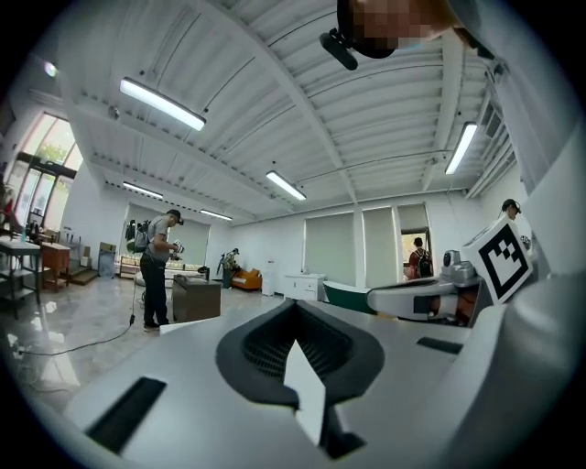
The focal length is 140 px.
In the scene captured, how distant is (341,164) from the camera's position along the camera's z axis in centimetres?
208.7

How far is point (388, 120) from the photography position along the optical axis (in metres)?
1.27

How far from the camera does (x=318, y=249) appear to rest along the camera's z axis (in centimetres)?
387.7

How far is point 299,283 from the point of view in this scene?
3340 mm

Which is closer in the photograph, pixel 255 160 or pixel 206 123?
pixel 206 123

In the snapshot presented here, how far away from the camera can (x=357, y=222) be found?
11.302 feet

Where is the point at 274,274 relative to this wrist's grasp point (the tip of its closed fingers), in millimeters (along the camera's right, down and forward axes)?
(-592, 1234, 4216)

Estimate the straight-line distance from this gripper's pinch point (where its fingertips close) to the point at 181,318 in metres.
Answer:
2.10

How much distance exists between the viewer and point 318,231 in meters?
3.98

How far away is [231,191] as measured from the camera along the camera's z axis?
11.264ft

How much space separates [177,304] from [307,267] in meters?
3.21

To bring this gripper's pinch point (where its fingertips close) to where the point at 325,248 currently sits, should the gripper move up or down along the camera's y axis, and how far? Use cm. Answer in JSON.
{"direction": "down", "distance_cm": 34.5}

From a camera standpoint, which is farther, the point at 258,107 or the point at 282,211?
the point at 282,211

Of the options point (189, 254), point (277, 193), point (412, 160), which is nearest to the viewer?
point (412, 160)

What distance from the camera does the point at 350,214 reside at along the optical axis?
141.03 inches

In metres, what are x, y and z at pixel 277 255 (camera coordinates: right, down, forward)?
(-0.474, 0.678, 4.469)

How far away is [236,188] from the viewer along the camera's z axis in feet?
10.71

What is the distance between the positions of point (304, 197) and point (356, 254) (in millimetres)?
1954

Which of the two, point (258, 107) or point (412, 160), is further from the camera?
point (412, 160)

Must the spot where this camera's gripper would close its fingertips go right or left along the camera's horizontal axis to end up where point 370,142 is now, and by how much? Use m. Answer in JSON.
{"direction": "right", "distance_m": 1.184}

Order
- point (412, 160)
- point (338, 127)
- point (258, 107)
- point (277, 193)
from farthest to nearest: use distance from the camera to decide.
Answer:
point (277, 193) → point (412, 160) → point (338, 127) → point (258, 107)

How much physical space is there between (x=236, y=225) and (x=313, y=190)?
4.02m

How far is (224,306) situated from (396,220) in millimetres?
4561

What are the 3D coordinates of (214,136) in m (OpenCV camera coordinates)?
(-1.193, -1.517, 1.693)

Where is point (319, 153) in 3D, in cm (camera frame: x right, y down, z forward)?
(44.7, -135.8, 209.5)

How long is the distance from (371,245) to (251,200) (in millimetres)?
3551

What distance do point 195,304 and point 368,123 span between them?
315.7 cm
